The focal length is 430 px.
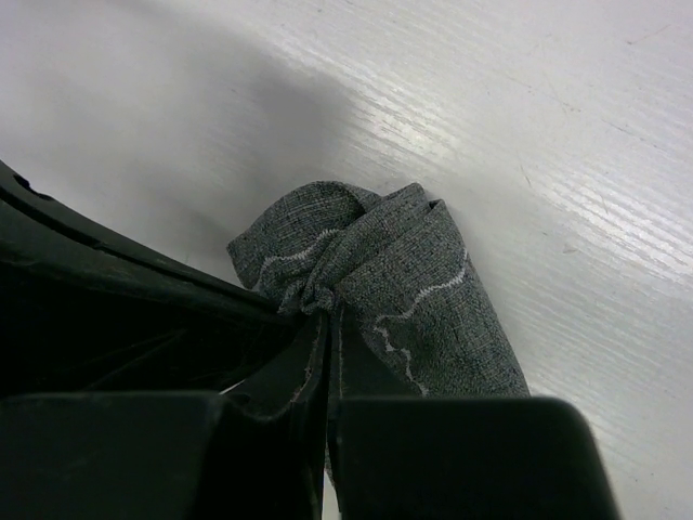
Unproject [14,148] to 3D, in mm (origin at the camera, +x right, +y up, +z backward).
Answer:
(-164, 56, -208)

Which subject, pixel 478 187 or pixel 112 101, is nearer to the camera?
pixel 478 187

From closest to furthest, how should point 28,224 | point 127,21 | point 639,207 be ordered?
point 28,224 < point 639,207 < point 127,21

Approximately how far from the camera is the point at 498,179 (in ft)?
0.51

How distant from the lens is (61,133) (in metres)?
0.20

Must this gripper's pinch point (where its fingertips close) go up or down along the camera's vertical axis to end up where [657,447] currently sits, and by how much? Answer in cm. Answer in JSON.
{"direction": "down", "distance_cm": 4.8}

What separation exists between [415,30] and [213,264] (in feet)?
0.41

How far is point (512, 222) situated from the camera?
0.15 meters

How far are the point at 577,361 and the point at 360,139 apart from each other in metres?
0.12

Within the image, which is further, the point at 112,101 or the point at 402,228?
the point at 112,101

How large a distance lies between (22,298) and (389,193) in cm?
11.9

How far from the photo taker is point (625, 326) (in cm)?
15.1

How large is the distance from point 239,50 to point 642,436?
0.700 ft

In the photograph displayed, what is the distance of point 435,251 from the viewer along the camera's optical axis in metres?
0.15

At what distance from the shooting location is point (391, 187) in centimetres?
16.5

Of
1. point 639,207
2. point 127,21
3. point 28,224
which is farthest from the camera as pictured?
point 127,21

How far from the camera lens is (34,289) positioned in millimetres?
87

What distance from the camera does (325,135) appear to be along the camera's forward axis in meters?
0.17

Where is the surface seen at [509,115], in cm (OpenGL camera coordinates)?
(5.7, 5.2, -15.0)

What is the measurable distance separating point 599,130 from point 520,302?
65 millimetres

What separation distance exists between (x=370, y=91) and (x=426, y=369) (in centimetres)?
10.5

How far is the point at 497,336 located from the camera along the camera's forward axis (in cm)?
14.9

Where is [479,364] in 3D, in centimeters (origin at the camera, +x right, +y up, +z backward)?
(4.5, -3.5, -14.8)

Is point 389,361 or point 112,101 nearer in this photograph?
point 389,361

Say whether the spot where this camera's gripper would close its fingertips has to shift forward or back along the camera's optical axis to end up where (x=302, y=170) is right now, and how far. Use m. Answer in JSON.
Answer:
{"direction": "forward", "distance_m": 0.023}

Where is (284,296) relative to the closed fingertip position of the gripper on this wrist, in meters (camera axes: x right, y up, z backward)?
(-0.017, 0.008, -0.002)

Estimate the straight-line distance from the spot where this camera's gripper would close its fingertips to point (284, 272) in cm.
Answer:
2.4
